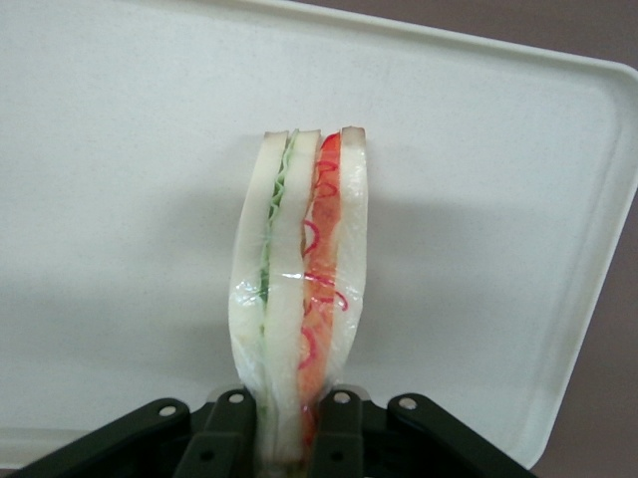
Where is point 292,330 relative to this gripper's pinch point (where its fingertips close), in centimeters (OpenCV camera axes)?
(0.3, -2.5, -4.2)

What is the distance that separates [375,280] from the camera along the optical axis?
0.22 meters

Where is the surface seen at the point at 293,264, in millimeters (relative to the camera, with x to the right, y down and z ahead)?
(-10, 7, 131)

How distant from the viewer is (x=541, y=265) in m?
0.23

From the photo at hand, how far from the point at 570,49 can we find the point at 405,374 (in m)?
0.20

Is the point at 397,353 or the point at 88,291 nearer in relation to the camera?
the point at 88,291

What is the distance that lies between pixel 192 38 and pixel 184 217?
8.7 centimetres

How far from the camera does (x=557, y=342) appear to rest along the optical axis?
24.1cm

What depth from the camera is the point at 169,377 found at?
22.9cm

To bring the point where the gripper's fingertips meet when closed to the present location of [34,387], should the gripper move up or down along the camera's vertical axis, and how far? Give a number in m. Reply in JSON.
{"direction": "down", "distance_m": 0.032}

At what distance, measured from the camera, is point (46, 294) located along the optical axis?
0.687ft

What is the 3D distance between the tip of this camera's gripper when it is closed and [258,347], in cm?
4.8

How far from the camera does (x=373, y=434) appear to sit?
0.11 meters

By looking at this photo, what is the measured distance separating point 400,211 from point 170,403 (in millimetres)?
145

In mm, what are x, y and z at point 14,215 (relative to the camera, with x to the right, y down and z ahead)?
(-157, -15, 197)

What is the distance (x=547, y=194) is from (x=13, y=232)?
0.940 ft

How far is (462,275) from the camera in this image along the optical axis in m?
0.22

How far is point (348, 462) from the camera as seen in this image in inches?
3.33

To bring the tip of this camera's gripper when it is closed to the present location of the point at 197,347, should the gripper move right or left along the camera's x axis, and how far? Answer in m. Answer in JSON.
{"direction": "left", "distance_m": 0.060}

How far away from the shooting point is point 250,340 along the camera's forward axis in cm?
12.2

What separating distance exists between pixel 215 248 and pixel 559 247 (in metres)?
0.20

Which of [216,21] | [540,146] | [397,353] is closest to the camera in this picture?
[216,21]

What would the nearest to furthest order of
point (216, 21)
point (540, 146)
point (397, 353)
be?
point (216, 21), point (540, 146), point (397, 353)

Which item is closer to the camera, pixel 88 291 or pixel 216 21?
pixel 216 21

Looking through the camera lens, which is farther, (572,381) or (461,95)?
(572,381)

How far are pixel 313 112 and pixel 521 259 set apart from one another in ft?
0.48

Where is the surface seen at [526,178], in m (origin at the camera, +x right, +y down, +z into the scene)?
(0.112, -0.036, 0.210)
